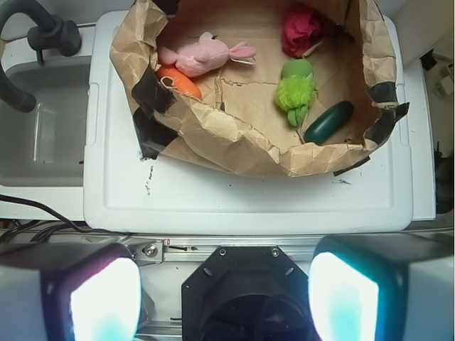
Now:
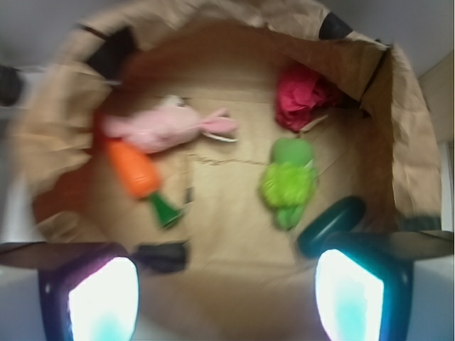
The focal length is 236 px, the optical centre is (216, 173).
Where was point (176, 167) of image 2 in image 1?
[211, 87]
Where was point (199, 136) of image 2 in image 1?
[227, 63]
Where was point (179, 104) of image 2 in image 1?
[211, 37]
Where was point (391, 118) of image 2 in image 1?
[360, 28]
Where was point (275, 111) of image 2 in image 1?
[282, 43]
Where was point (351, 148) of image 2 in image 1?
[342, 67]
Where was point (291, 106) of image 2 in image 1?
[294, 35]
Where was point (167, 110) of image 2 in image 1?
[203, 42]
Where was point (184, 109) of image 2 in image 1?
[215, 40]
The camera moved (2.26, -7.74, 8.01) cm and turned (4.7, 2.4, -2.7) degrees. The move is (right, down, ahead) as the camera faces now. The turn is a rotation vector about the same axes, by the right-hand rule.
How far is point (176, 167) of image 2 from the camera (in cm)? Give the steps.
In image 1: (211, 87)
Lens distortion: small
Without the rotation = (211, 87) rotated by (-4.7, -2.4, 2.7) degrees = (205, 108)
Shift in y = 108 - 167 = -59 px
Pixels from centre = 108 - 173 = -65 px
Depth = (focal length * move down - pixels from centre * move ahead) / shift = (236 * (-7.74) - (-65) * 8.01) / (-59) = (-1826.64 - (-520.65)) / (-59) = -1305.99 / (-59) = 22.1 cm
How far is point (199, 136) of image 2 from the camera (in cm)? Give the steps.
In image 1: (227, 63)
Lens distortion: small
Without the rotation = (227, 63) rotated by (-4.7, -2.4, 2.7) degrees = (221, 86)
Shift in y = 86 - 136 = -50 px
Pixels from centre = 86 - 173 = -87 px
Depth = (focal length * move down - pixels from centre * move ahead) / shift = (236 * (-7.74) - (-87) * 8.01) / (-50) = (-1826.64 - (-696.87)) / (-50) = -1129.77 / (-50) = 22.6 cm
